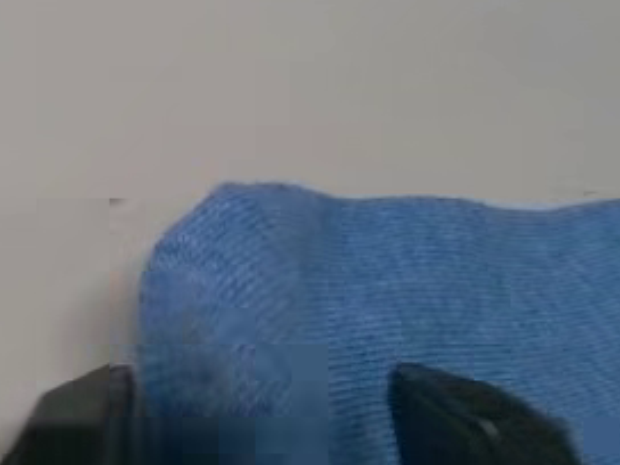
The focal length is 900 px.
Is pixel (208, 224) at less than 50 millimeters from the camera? No.
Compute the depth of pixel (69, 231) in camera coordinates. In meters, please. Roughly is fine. 0.11 meters.
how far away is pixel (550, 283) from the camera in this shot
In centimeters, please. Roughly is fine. 13 centimeters.
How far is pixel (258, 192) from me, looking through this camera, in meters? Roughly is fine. 0.11 meters.
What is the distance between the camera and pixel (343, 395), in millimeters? 104 millimeters.
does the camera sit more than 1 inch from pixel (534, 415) Yes.
